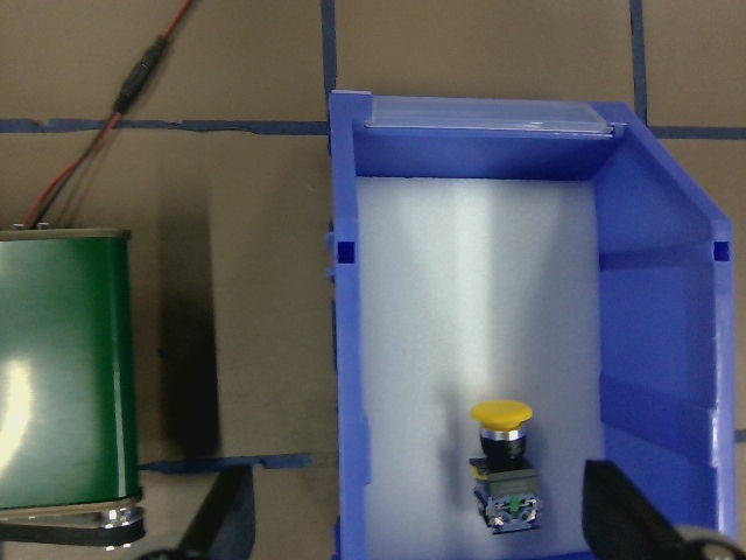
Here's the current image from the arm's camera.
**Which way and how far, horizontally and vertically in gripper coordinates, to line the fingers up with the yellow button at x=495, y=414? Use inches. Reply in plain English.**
Aligning the claw with the yellow button at x=495, y=414 in the end effector's frame takes 2.5 in right and 1.9 in down.

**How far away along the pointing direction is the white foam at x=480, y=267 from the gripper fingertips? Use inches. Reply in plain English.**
Depth-wise, along the approach, the white foam at x=480, y=267 lies in front of the fingers by 8.6 in.

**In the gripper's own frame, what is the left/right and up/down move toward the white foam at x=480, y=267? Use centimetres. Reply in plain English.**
The alignment correction needed for the white foam at x=480, y=267 in the gripper's frame is 6.0 cm right and 4.2 cm up.

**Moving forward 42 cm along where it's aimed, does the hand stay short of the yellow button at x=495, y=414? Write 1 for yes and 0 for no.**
0

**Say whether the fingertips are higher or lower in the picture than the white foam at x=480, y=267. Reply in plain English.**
The fingertips are lower in the picture.

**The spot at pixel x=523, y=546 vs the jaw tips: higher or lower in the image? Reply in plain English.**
The spot at pixel x=523, y=546 is lower in the image.

